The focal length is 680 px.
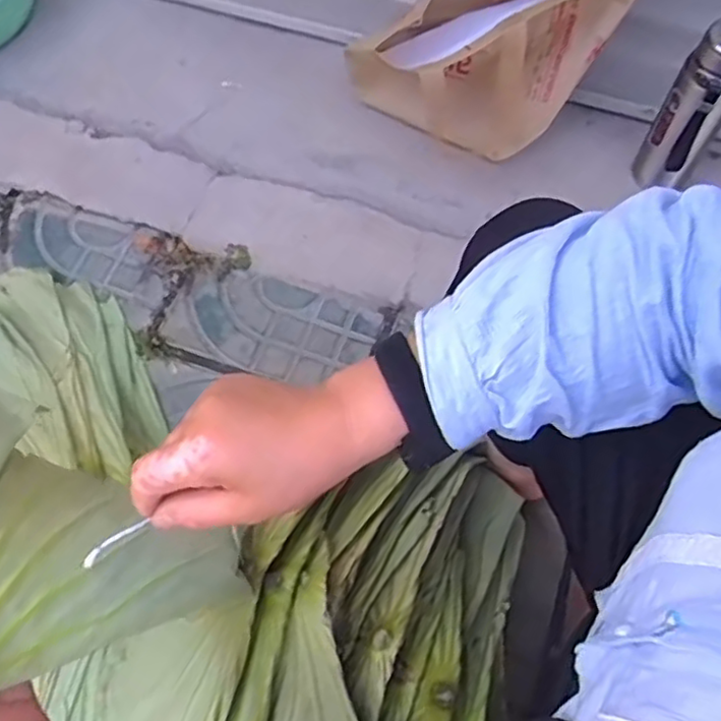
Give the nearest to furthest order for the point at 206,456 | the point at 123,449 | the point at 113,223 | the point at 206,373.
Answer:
the point at 206,456 → the point at 123,449 → the point at 206,373 → the point at 113,223

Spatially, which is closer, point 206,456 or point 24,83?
point 206,456

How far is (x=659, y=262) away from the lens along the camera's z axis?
0.357 m

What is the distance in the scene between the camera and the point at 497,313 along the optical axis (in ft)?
1.217

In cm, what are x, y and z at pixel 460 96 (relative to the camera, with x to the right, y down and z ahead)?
(12.7, -33.8, 86.3)

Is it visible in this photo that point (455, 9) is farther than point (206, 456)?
Yes

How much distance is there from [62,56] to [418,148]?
1.833 feet

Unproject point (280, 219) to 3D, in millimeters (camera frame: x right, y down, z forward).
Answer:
(-118, -207, 995)

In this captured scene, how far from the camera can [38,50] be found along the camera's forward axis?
3.396 feet

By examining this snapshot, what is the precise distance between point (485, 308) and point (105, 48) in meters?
0.901

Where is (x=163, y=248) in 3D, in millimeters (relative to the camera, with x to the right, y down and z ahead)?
(-287, -163, 990)

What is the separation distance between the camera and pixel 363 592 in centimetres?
58.9

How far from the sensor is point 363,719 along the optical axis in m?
0.527

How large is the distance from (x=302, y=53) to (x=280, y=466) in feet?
2.712

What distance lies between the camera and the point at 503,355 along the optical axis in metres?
0.374

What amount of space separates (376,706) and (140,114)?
91.0 centimetres

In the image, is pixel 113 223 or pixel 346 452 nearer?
pixel 346 452

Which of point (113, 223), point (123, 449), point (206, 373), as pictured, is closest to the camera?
point (123, 449)

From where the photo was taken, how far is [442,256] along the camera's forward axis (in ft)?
3.016

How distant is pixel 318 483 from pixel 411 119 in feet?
2.324

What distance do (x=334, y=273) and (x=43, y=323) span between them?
40.7 centimetres

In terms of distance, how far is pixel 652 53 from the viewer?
2.858ft

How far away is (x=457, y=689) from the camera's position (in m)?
0.539
